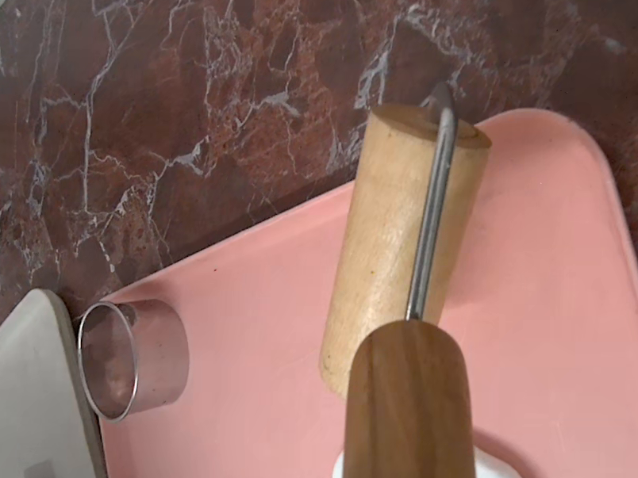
Question: what depth is the point at (228, 42) at
Options: 131.3 centimetres | 65.8 centimetres | 33.0 centimetres
Answer: 33.0 centimetres

Question: From the viewpoint of this shot, is the point at (235, 426) under 20 centimetres away?
Options: Yes | No
Answer: No

Question: From where this photo was taken, how far away is the point at (487, 94)?
Options: 32.6 centimetres | 21.7 centimetres
Answer: 21.7 centimetres

Question: Give me the difference in range between the point at (185, 252) and the point at (396, 185), the first being farther.
Options: 21.1 centimetres | 29.8 centimetres
Answer: 21.1 centimetres

